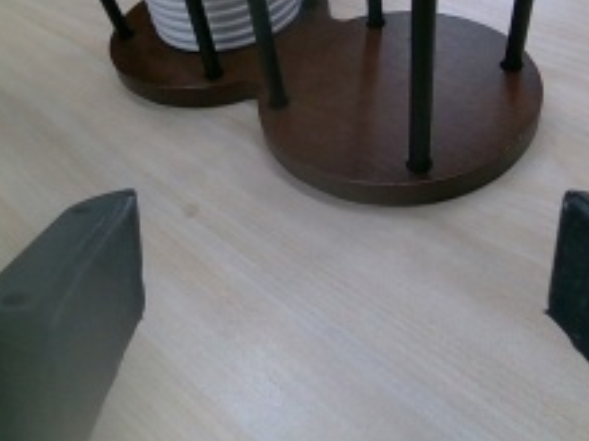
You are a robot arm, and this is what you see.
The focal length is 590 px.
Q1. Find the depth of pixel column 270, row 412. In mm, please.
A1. 158 mm

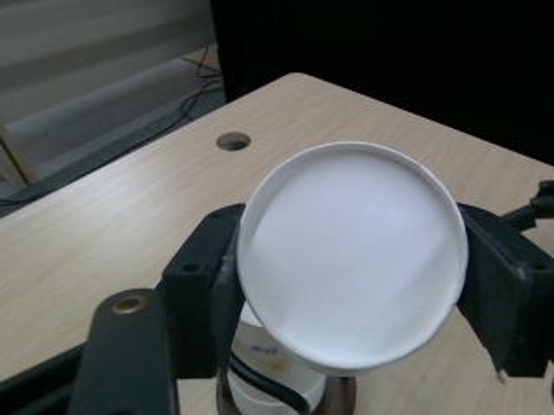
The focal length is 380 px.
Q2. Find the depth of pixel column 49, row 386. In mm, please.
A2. 66 mm

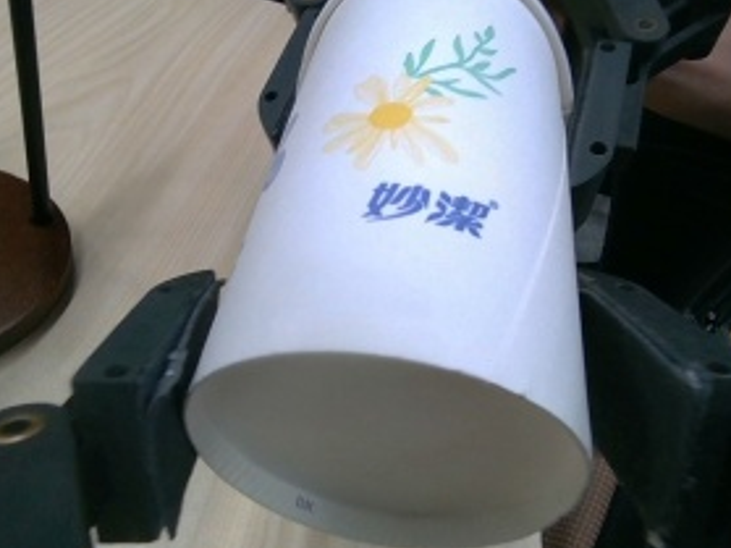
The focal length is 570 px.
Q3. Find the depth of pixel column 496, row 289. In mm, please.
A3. 64 mm

